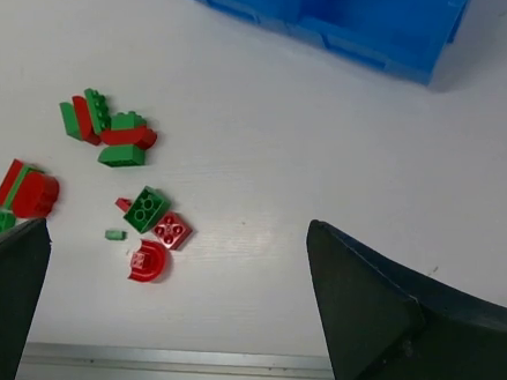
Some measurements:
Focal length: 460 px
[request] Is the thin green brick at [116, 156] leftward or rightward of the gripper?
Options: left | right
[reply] left
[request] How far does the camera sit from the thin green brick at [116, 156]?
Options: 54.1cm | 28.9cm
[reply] 54.1cm
